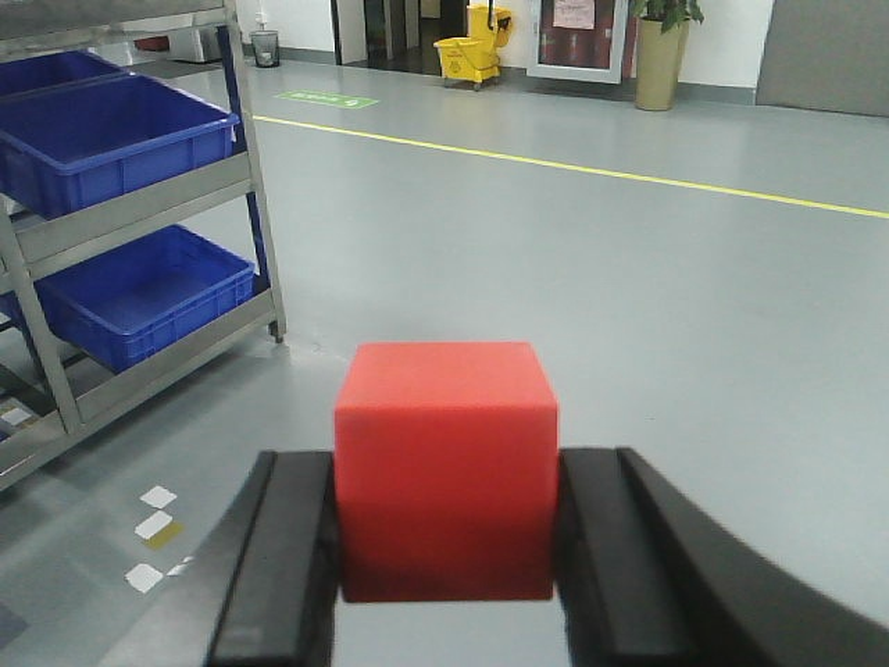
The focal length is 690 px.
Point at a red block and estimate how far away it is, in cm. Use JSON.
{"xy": [446, 457], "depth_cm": 14.0}
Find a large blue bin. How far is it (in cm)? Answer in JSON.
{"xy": [81, 145], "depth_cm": 167.1}
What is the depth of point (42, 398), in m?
1.52
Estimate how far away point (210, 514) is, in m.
1.43
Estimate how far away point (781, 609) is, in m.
0.07
